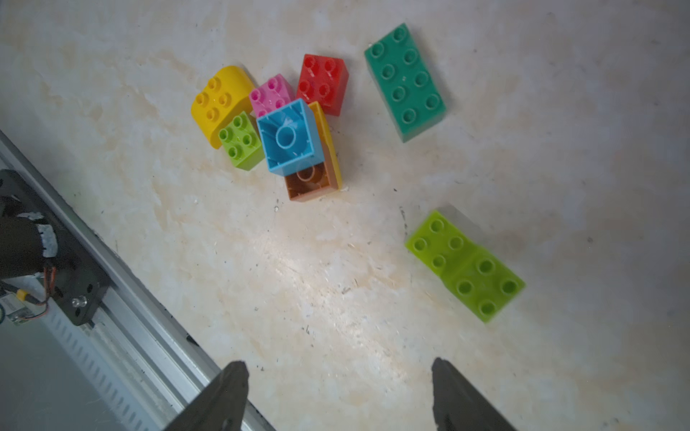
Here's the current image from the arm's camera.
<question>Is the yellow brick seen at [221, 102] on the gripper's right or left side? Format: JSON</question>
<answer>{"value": "left"}</answer>
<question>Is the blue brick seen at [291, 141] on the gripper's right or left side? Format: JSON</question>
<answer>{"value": "left"}</answer>
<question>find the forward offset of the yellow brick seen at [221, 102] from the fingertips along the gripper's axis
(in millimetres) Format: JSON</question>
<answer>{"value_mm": 159}</answer>
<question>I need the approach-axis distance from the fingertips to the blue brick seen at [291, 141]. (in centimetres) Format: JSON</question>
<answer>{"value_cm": 9.9}</answer>
